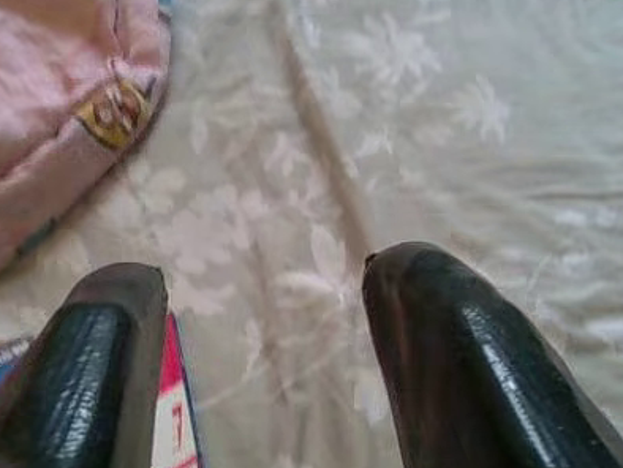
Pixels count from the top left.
distance camera the surface at (255,426)
In m, please.
Answer: ~0.355 meters
From this vantage point, how far off is the surface at (54,64), in m?
Answer: ~0.513 meters
The surface at (223,56) is how far from the camera, in m?
Answer: ~0.558 meters
Check: the surface at (592,331) nearer than 0.32 meters to camera? Write 1 for yes and 0 for no.
Answer: 0
From where the camera sits, does the surface at (158,133) lie nearer than the surface at (62,201)? Write 1 for yes and 0 for no.
Answer: 0
What's the camera depth reading for the surface at (359,185), in m?
Answer: ~0.475 meters
